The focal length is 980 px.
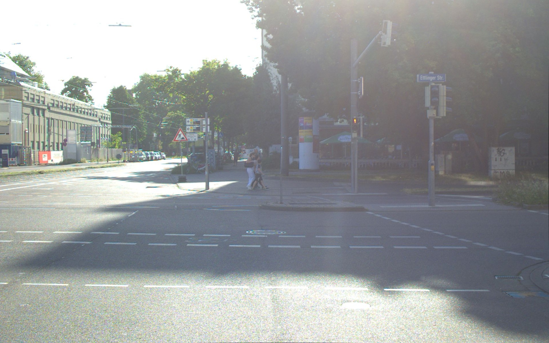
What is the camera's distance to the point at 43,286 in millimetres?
11280

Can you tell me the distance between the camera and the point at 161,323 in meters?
9.00

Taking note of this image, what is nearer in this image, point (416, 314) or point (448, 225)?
point (416, 314)

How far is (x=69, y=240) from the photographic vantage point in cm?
1700

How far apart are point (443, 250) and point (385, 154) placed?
61.7 m

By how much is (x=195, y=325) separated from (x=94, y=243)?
791 cm

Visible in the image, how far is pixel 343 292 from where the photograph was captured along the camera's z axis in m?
11.3

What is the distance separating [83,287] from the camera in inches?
445

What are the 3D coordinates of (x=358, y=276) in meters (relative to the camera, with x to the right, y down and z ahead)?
(1.11, 1.40, 12.69)

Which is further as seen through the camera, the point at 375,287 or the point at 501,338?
the point at 375,287

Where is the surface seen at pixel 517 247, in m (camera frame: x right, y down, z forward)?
(4.13, 1.34, 16.49)

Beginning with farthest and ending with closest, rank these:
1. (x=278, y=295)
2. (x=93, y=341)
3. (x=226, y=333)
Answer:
1. (x=278, y=295)
2. (x=226, y=333)
3. (x=93, y=341)

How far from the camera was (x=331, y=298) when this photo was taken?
35.2ft

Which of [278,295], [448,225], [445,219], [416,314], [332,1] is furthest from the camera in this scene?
[332,1]

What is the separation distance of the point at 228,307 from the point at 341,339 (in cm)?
184

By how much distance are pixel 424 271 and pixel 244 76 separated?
64.7 metres

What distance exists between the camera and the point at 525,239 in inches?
702

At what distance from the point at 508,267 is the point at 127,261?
5.42 metres

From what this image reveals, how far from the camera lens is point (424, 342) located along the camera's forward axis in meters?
8.42

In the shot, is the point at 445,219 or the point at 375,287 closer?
the point at 375,287

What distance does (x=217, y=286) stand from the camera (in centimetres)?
1160

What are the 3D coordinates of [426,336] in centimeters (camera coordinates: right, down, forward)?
(136, 148, 865)

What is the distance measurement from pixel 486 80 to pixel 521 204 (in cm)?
2011
